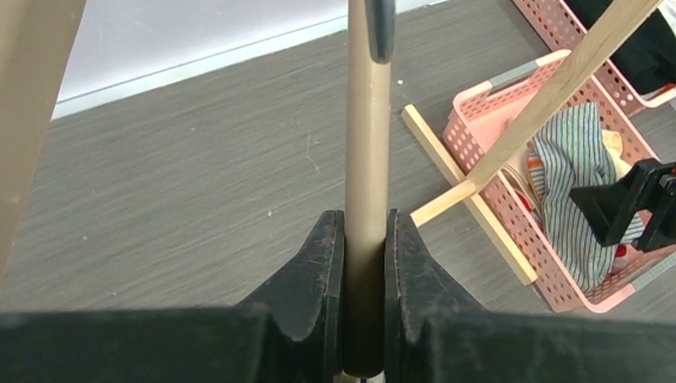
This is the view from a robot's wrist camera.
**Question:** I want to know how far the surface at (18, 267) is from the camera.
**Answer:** about 0.566 m

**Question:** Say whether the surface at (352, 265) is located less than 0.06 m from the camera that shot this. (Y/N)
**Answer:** N

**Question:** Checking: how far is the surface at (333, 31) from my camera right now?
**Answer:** about 0.732 m

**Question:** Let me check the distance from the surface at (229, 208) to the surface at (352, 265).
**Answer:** about 0.533 m

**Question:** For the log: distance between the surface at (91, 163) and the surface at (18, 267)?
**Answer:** about 0.133 m

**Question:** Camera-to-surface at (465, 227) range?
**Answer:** about 0.648 m

